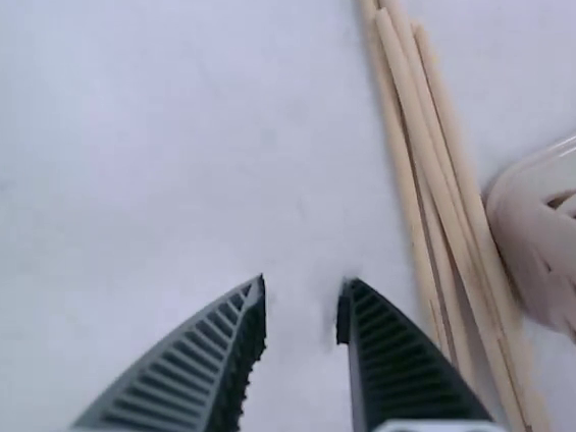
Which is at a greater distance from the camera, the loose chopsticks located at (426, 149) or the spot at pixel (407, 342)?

the loose chopsticks located at (426, 149)

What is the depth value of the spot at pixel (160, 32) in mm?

164mm

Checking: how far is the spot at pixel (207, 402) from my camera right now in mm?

87mm

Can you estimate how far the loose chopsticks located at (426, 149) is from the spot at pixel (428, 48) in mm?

34mm

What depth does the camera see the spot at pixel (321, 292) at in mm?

182mm

